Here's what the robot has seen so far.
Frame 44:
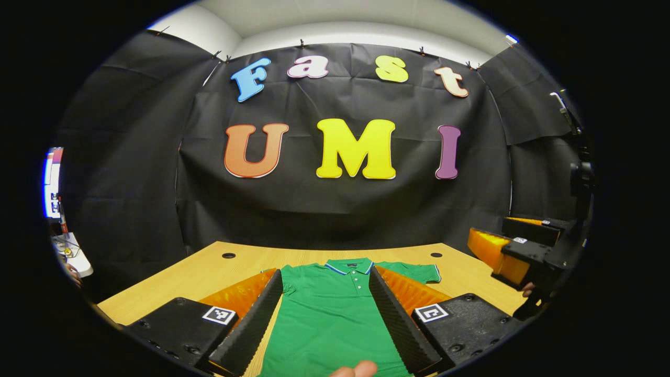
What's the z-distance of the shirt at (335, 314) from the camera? ~9.8 inches
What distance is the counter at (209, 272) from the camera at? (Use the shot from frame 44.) ~12.8 inches
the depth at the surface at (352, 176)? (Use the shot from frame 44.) ~22.9 inches
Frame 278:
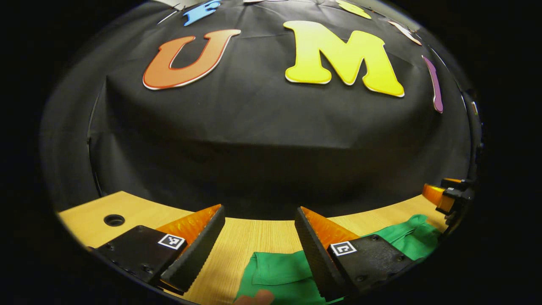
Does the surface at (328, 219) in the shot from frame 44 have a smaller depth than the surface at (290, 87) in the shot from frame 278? no
